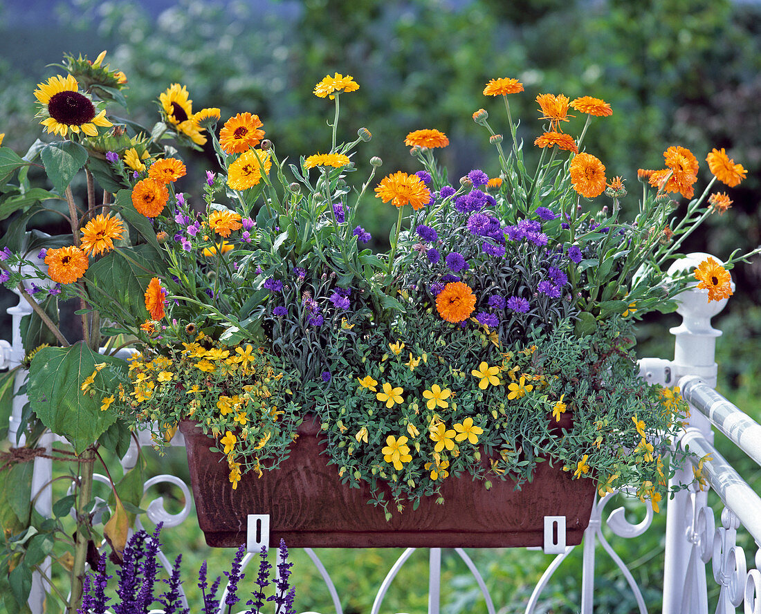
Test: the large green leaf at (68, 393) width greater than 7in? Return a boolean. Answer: False
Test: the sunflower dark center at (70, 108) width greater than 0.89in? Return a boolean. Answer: True
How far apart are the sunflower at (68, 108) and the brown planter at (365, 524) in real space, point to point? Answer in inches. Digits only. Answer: 24.5
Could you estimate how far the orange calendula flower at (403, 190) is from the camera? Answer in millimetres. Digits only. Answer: 1171
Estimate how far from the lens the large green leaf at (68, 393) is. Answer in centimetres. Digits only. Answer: 127.9
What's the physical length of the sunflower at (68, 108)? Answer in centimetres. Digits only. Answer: 9.7
